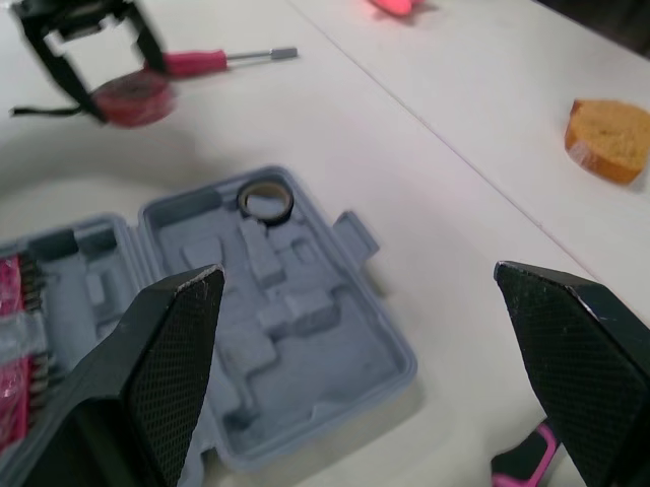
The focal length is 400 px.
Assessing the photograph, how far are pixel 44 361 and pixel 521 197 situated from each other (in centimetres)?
38.3

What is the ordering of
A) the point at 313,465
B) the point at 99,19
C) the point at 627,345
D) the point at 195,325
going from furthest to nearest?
the point at 99,19 → the point at 313,465 → the point at 195,325 → the point at 627,345

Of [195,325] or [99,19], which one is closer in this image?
[195,325]

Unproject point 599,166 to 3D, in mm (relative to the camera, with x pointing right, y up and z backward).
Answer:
(266, 74, -380)

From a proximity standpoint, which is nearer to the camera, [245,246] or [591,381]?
[591,381]

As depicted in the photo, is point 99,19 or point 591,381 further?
point 99,19

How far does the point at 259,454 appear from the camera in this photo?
0.659 ft

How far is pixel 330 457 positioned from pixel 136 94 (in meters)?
0.292

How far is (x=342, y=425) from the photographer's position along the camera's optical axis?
0.225m

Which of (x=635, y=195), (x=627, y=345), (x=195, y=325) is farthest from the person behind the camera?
(x=635, y=195)

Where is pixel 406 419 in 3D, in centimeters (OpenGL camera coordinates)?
(4.8, -10.3, -23.0)

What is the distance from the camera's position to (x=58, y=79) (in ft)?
0.921

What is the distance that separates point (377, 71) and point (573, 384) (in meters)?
0.463

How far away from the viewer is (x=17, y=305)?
0.246 m

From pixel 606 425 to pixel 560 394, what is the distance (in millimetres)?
13

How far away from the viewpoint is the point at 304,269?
282mm

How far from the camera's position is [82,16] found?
0.896ft

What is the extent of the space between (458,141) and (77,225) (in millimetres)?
346

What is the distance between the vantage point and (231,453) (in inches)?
7.74

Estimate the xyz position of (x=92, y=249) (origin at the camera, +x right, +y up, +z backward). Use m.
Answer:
(-0.165, -0.004, -0.281)

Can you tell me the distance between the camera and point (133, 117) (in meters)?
0.305

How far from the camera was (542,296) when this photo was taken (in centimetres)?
8.1

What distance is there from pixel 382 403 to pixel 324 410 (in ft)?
0.123
